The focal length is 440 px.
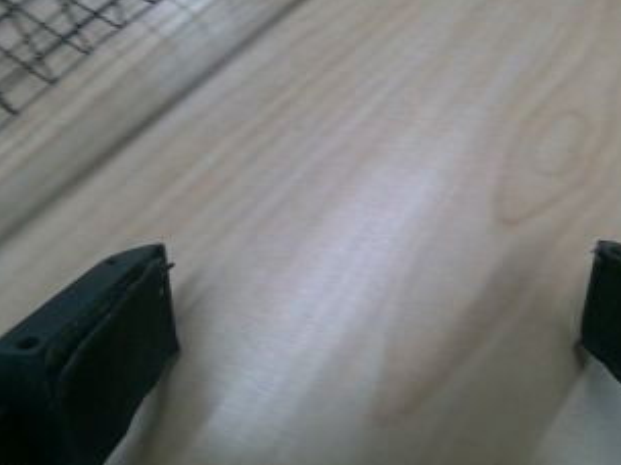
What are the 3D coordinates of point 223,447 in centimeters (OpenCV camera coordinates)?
(-1.7, 4.2, 8.6)

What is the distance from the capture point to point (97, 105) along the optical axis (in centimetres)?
12.3

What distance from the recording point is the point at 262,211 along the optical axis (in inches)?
4.26

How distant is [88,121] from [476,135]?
10.4 centimetres

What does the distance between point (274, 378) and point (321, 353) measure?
1.1 centimetres

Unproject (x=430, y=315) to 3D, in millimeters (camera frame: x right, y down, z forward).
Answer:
(26, 18, 96)

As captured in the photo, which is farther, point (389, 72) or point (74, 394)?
point (389, 72)

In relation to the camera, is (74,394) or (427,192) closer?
(74,394)

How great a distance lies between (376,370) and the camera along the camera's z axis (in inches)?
3.61

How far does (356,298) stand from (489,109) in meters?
0.07

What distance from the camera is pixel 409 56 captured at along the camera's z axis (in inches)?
5.06

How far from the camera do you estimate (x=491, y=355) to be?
92 millimetres

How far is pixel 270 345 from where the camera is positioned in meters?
0.10

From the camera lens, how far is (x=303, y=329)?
0.10 meters

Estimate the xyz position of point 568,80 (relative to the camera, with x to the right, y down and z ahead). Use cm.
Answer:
(7.4, -4.4, 12.4)

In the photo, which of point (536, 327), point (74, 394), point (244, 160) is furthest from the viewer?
point (244, 160)

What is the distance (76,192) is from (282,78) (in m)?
0.06

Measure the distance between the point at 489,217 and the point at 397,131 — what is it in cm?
3.3

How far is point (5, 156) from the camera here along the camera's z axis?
116mm

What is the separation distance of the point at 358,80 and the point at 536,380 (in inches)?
3.48

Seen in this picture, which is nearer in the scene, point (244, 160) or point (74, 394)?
point (74, 394)

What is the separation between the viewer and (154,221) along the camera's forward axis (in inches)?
4.25

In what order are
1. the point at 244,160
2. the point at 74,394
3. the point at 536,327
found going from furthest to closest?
the point at 244,160 > the point at 536,327 > the point at 74,394
